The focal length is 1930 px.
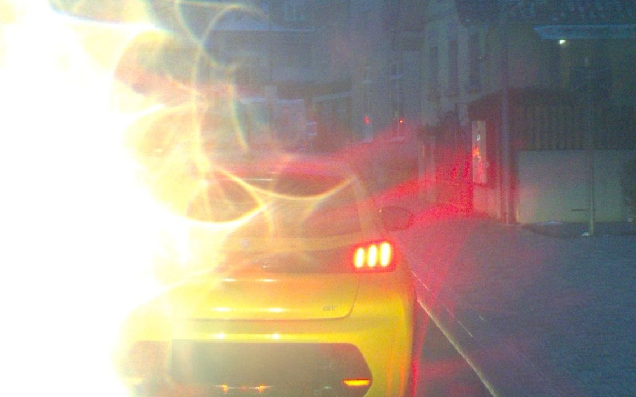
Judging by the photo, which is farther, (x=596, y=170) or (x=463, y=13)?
(x=463, y=13)

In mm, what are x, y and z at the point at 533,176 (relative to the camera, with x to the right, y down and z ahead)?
(3441, -361, 30793)

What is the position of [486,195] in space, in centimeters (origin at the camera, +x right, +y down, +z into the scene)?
(311, -7, 3572)

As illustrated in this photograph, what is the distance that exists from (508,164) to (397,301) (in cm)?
2234

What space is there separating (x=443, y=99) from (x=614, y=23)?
7.80m

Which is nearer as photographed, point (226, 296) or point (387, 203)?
point (226, 296)

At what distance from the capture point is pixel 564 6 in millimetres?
42210

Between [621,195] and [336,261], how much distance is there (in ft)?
73.5

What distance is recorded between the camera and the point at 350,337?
8823 mm

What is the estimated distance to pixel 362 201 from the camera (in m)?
8.96

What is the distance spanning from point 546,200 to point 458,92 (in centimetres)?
1672

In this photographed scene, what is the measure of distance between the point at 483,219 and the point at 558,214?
4.04 ft

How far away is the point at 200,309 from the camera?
880 cm

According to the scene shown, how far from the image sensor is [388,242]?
9.03 meters

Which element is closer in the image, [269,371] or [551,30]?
[269,371]

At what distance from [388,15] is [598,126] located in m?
30.5

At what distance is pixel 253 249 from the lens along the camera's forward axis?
29.1 feet

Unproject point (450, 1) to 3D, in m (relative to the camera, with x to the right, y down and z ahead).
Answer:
(3.29, -4.85, 47.81)

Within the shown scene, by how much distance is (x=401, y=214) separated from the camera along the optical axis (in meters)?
9.08

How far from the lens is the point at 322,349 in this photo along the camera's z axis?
8.77m

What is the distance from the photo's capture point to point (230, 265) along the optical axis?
28.8ft

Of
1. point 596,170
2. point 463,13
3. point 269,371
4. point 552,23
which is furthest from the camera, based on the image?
point 463,13

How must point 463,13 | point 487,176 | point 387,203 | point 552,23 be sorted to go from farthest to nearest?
point 463,13
point 552,23
point 487,176
point 387,203
